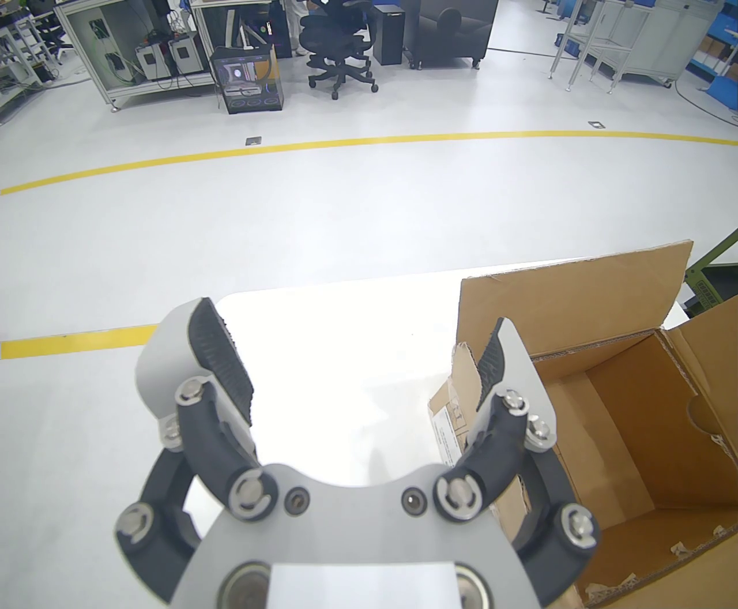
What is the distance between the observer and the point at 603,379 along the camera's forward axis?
0.443 m

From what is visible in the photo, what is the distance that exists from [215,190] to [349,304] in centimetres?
167.2

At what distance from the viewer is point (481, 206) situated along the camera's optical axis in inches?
65.24

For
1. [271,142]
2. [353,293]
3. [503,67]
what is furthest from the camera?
[503,67]

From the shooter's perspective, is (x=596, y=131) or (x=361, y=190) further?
(x=596, y=131)

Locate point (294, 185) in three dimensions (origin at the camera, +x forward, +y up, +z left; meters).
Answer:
(1.755, 0.790, 0.410)

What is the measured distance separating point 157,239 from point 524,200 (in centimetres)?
220.9

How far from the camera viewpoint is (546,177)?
181.8 centimetres

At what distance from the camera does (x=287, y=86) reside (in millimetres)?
2601

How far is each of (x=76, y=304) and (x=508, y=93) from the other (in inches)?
147.91

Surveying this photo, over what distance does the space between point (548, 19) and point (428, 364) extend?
7089mm

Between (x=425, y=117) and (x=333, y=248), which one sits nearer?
(x=333, y=248)

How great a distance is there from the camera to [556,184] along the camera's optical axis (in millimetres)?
1779

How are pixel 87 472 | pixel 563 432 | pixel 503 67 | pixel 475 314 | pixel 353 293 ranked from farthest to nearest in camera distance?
pixel 503 67
pixel 87 472
pixel 353 293
pixel 563 432
pixel 475 314

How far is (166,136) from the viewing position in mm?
2121

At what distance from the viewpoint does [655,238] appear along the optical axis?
60.26 inches

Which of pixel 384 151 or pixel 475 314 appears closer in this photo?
pixel 475 314

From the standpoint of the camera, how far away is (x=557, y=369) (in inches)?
16.01

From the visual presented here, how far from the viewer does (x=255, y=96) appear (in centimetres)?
225.3

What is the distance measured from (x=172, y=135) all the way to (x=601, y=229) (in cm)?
314.8

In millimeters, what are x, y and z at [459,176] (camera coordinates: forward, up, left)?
(1814, 883, -678)

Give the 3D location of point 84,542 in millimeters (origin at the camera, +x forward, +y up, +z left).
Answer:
(787, -772, 904)

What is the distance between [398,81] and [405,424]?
334.5cm
